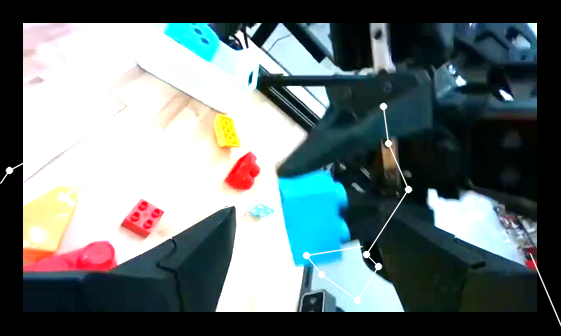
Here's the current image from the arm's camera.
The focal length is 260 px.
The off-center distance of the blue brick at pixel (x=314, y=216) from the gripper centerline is 0.2 cm right.
